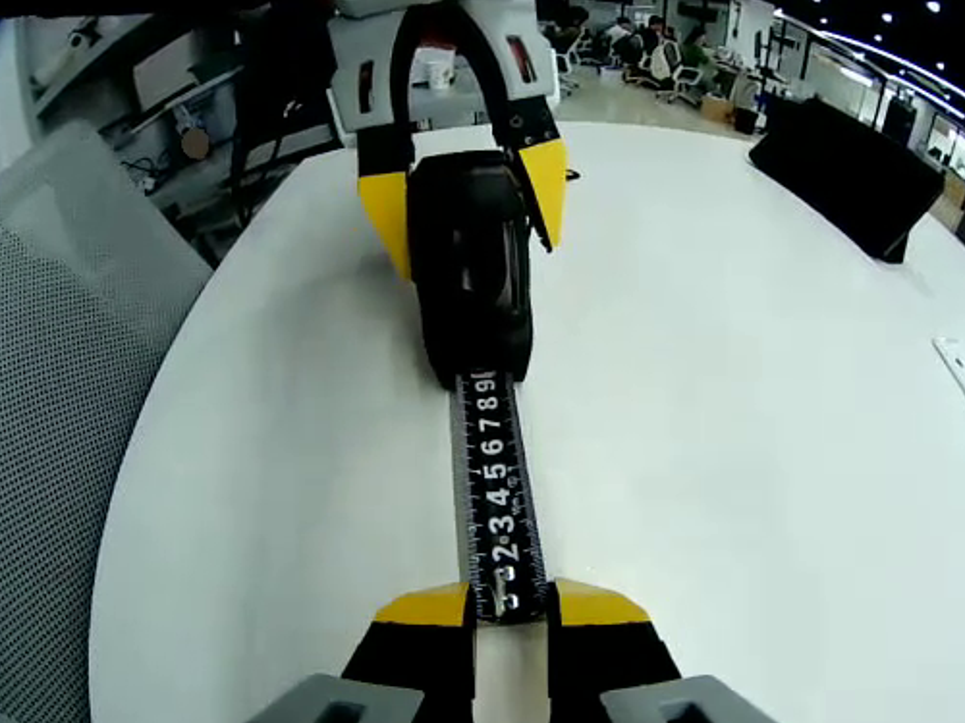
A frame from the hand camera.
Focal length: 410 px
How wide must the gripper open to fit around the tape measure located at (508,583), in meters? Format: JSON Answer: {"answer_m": 0.025}
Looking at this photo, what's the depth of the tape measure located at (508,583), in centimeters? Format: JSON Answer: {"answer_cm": 11.7}
